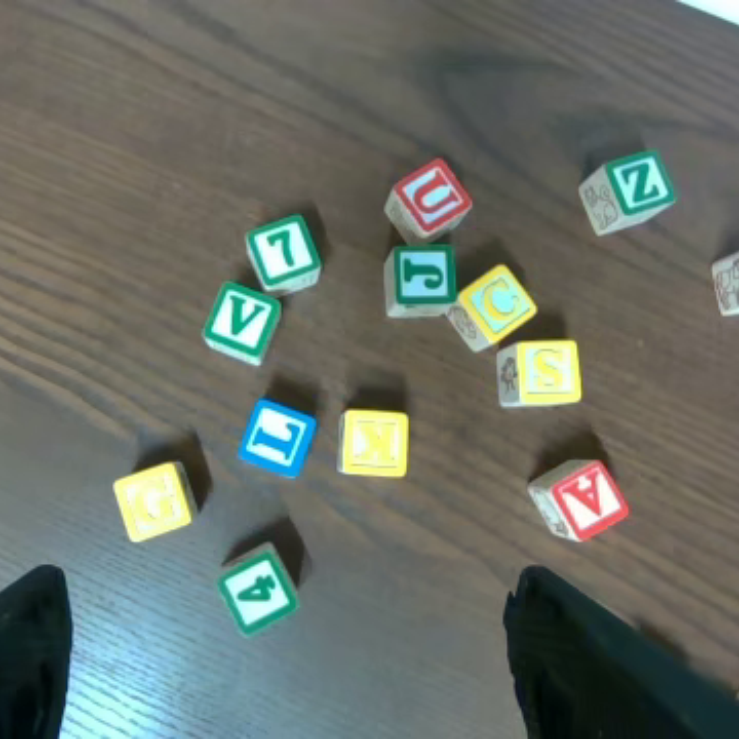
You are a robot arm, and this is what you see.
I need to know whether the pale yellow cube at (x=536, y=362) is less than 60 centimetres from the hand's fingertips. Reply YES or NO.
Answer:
YES
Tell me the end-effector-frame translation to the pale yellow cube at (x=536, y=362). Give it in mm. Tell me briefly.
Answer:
Go 122 millimetres right, 66 millimetres down and 220 millimetres forward.
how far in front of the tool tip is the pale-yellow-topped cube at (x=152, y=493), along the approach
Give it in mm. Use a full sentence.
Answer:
The forward distance from the fingertips along the approach axis to the pale-yellow-topped cube at (x=152, y=493) is 184 millimetres.
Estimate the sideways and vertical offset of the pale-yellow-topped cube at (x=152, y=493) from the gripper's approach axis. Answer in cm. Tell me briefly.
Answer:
It's 6.1 centimetres left and 11.7 centimetres down.
